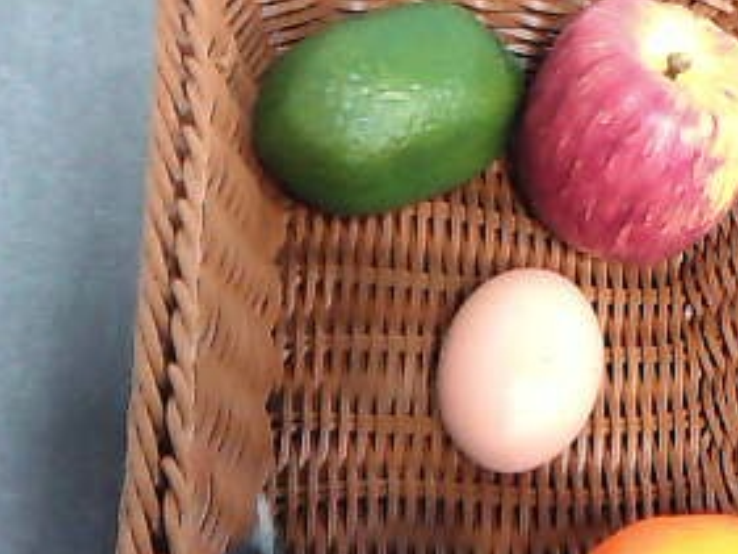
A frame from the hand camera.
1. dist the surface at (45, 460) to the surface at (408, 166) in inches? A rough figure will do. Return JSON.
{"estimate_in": 5}
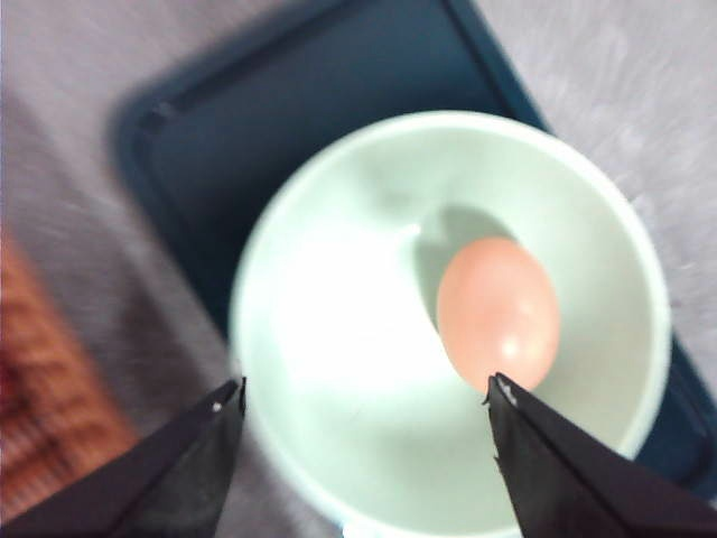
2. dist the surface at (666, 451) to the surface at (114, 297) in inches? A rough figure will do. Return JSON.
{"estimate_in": 10}
